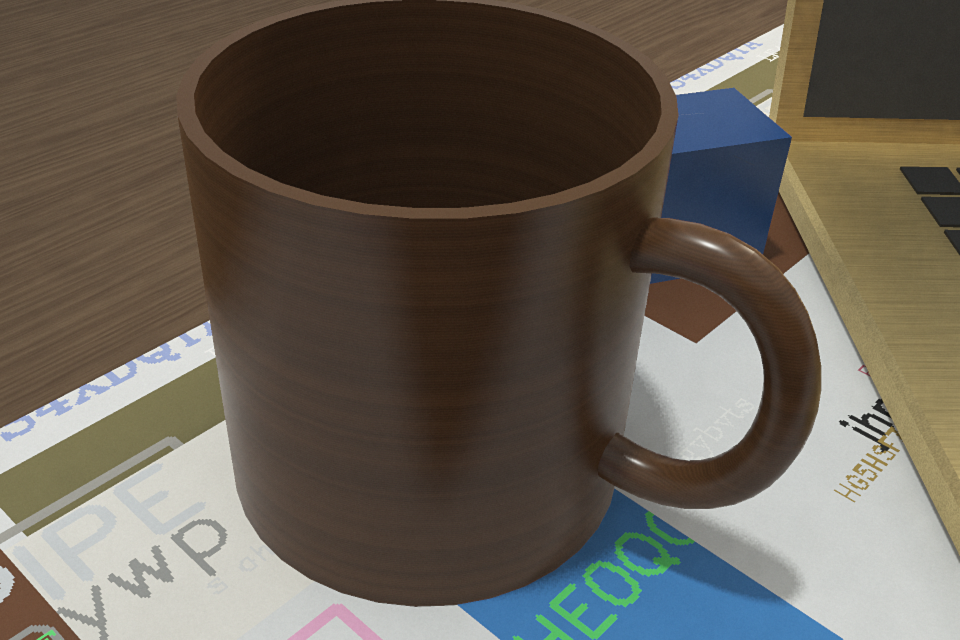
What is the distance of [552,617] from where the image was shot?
211mm

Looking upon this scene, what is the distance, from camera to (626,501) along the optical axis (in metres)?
0.237

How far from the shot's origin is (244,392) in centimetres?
19.6

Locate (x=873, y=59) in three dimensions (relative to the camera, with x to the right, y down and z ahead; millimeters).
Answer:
(130, -86, 341)

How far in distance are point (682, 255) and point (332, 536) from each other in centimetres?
8.8

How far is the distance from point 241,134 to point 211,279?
4.0cm

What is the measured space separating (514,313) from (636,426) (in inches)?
3.86

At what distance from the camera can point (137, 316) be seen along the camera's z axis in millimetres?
1506

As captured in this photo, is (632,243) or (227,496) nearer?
(632,243)

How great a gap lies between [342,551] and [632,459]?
0.061 m

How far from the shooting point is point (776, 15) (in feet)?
8.280

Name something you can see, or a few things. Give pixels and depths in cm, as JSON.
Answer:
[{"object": "mug", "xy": [454, 328], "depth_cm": 16.8}]

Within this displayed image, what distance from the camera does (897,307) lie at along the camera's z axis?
0.280 metres

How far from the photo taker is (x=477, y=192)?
0.251m

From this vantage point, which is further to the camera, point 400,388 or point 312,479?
point 312,479

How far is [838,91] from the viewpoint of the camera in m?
0.345

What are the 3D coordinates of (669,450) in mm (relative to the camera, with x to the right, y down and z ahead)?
(46, 32, 251)

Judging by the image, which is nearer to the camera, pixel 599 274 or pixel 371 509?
pixel 599 274
